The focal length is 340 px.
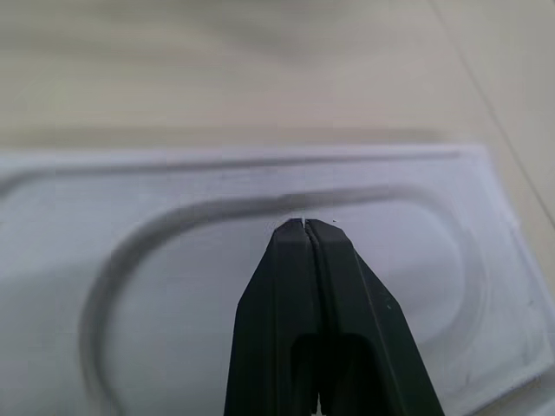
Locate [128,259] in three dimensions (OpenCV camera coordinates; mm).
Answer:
(-38, 14, 89)

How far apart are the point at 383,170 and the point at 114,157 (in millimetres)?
96

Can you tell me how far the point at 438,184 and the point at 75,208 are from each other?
0.134m

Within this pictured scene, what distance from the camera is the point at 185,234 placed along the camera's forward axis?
0.096 metres

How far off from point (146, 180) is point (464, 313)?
11.8 centimetres

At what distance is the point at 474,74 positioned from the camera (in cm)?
24.1

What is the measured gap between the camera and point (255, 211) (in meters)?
0.105

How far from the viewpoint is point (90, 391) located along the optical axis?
0.077m

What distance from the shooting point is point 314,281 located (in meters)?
0.068

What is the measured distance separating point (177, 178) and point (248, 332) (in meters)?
0.055

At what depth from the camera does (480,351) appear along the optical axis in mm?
119

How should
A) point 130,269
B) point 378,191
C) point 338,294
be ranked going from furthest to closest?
point 378,191, point 130,269, point 338,294

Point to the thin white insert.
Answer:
[191, 295]

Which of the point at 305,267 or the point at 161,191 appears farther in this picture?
the point at 161,191

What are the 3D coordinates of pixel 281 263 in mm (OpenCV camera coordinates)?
(2, 11, 71)

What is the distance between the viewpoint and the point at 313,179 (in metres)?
0.117

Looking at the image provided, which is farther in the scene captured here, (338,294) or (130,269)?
(130,269)

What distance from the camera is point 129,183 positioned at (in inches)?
3.75
